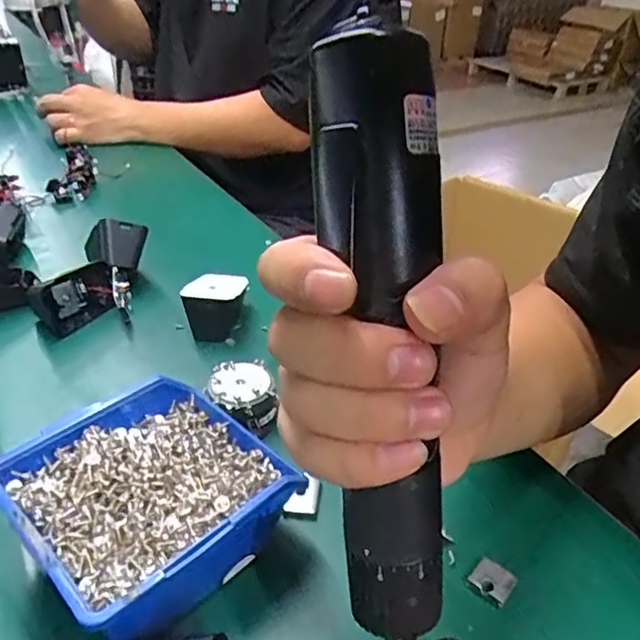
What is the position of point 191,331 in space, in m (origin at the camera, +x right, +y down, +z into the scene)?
(-0.103, 0.010, 0.472)

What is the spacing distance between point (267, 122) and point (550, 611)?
2.525ft

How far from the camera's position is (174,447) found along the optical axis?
0.320m

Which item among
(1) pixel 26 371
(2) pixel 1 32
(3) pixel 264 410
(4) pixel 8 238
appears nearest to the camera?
(3) pixel 264 410

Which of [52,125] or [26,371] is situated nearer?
[26,371]

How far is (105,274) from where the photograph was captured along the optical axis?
50.3 centimetres

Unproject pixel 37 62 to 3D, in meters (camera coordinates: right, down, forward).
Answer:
(-0.559, -0.510, 1.159)

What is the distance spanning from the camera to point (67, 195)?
696 millimetres

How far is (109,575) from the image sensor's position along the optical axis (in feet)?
0.854

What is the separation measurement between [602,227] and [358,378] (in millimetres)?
217

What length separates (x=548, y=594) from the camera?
1.001 ft

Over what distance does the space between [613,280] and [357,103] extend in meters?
0.218

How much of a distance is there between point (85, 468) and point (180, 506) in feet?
0.175

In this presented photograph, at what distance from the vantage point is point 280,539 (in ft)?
1.055

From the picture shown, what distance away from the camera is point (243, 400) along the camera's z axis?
14.74 inches

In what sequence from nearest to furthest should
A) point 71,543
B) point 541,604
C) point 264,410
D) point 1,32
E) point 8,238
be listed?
point 71,543, point 541,604, point 264,410, point 8,238, point 1,32

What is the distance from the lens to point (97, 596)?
0.251 meters

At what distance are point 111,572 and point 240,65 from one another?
2.655 ft

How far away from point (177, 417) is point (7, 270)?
0.950ft

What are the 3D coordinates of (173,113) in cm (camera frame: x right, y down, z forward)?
(-21.1, -29.8, 84.4)

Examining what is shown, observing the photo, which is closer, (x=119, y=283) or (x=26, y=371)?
(x=26, y=371)

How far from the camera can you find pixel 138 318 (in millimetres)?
486
